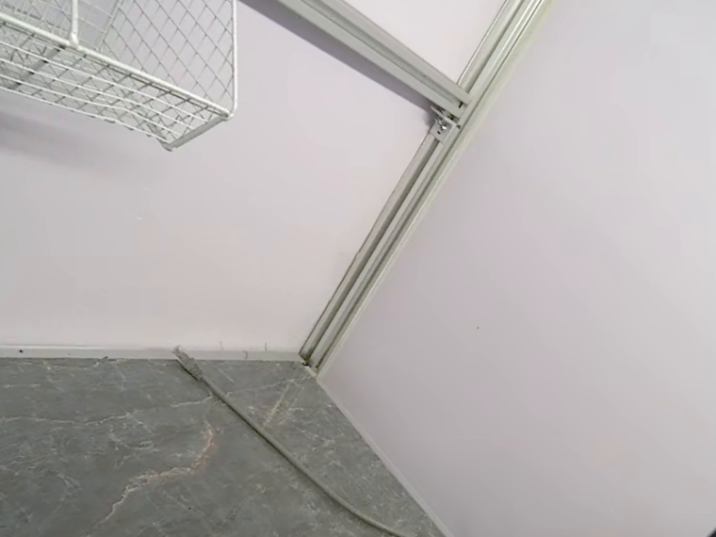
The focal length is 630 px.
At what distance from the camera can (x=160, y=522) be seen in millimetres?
543

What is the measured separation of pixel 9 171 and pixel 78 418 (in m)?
0.20

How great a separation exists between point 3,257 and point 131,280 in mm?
124

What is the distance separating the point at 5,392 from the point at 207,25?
33.6cm

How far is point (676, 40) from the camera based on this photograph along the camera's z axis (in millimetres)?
722

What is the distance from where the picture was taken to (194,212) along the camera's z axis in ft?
2.36

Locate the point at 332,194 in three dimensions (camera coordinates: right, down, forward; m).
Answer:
(-0.025, -0.082, 0.830)

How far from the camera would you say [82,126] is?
1.973ft

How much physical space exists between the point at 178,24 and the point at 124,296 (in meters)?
0.28

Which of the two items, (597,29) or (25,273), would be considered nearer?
(25,273)

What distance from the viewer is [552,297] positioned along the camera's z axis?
77.5cm

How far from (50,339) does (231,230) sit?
0.21 metres

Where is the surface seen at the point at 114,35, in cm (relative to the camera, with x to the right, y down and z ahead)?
(-17.7, -15.9, 53.9)

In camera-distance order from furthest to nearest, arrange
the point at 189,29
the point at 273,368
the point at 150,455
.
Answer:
the point at 273,368 > the point at 150,455 > the point at 189,29

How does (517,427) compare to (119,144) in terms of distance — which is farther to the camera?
(517,427)

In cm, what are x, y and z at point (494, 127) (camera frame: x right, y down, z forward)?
(18.5, -16.9, 85.0)

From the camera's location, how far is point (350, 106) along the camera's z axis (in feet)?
2.52

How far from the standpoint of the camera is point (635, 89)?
2.439 ft

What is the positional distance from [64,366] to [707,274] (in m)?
0.67

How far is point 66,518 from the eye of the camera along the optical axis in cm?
50.6

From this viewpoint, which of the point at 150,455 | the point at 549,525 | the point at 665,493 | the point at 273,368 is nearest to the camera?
the point at 150,455

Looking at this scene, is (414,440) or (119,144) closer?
(119,144)

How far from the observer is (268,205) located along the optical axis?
2.540 feet
